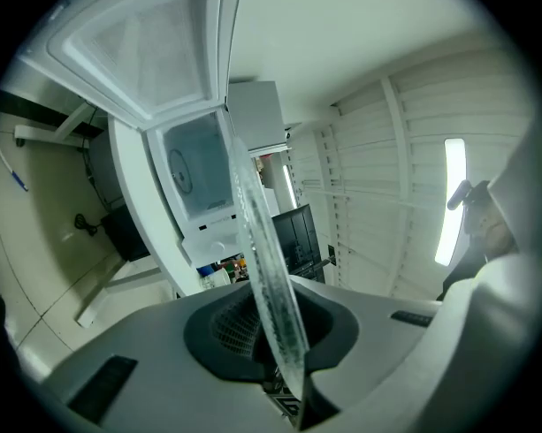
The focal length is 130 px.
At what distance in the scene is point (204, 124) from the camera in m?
0.373

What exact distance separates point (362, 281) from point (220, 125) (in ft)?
12.412

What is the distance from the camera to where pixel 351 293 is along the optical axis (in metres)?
0.067

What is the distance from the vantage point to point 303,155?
3.079 metres

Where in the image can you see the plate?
(269, 272)

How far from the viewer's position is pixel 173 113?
0.238m

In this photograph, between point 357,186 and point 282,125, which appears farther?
point 357,186

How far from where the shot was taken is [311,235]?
4.760 ft

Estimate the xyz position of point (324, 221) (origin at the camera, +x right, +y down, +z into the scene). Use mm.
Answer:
(1355, 127, 3287)

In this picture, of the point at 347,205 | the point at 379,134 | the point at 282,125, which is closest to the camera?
the point at 282,125

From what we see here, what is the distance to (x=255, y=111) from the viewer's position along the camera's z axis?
0.791m

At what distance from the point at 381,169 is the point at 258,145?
72.26 inches

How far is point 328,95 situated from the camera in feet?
4.249

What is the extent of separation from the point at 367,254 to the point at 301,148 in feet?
9.392

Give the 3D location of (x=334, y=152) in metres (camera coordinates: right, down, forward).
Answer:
(1.221, -1.225, 2.272)

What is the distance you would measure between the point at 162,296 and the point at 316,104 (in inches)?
114.68

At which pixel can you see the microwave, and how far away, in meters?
[197,170], 0.529 meters

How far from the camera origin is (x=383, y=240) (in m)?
1.923

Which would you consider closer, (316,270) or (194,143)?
(194,143)
